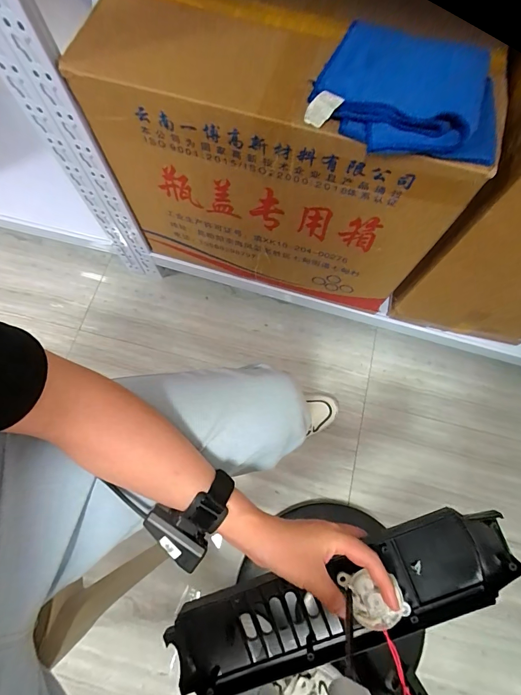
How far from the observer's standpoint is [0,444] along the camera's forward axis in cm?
35.8

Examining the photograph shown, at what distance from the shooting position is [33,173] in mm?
902

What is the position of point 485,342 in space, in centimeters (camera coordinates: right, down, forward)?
(55.7, -1.3, 87.3)

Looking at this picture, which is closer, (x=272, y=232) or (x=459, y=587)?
(x=459, y=587)

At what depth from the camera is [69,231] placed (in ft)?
3.082

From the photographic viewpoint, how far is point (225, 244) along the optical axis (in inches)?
29.53

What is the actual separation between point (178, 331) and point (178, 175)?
19.47 inches

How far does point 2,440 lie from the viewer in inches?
14.17

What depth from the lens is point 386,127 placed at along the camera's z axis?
41.8 centimetres

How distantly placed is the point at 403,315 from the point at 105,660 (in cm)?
102.6

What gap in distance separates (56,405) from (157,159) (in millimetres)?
457

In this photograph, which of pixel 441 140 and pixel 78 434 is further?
pixel 441 140

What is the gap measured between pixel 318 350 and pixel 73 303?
0.733 meters

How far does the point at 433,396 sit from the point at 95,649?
1006 mm

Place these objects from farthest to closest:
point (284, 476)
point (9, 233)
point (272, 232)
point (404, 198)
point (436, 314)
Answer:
point (9, 233) > point (284, 476) > point (436, 314) > point (272, 232) > point (404, 198)

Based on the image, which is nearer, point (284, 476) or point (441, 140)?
point (441, 140)

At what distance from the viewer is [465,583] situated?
0.372 metres

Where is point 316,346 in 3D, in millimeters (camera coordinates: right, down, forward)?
(162, -3, 1013)

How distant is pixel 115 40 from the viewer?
1.708ft

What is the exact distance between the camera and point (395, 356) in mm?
994

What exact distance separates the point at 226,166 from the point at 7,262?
0.895 metres

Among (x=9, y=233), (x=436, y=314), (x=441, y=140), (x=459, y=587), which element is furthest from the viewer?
(x=9, y=233)

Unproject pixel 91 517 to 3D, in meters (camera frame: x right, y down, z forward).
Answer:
(-0.175, 0.176, 0.368)
